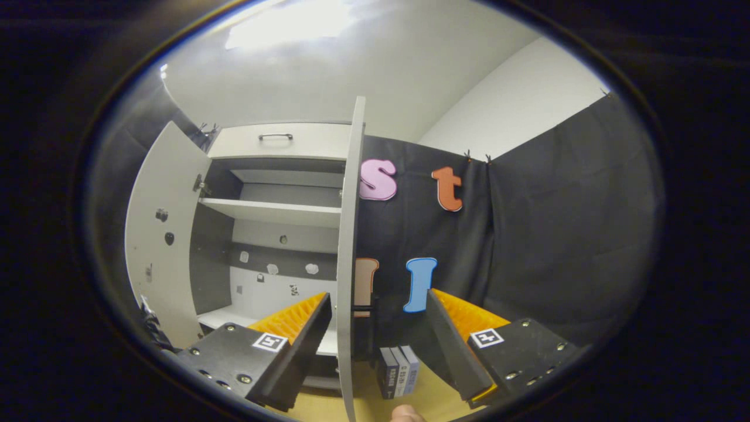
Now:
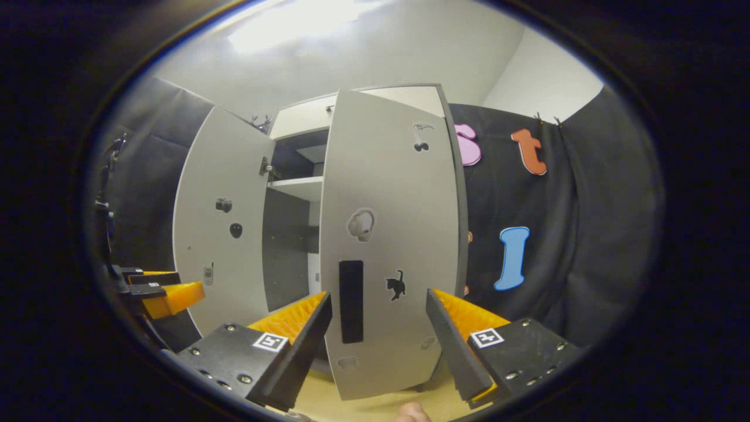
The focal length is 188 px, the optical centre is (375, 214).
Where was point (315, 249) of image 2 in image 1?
[236, 264]
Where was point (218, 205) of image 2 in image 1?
[157, 214]
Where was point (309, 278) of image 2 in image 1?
[231, 289]
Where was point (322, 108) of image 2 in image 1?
[256, 135]
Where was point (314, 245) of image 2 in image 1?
[235, 259]
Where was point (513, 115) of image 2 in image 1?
[442, 152]
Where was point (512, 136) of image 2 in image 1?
[432, 173]
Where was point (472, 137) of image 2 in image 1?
[392, 173]
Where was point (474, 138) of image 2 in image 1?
[394, 174]
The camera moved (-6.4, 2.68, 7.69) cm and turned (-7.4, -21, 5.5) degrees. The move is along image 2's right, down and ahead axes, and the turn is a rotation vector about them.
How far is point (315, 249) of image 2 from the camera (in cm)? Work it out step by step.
In image 1: (236, 264)
Lens distortion: too large to triangulate
Estimated depth ≈ 67.9 cm
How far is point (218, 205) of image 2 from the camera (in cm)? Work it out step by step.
In image 1: (157, 214)
Lens distortion: too large to triangulate
Estimated depth ≈ 26.5 cm
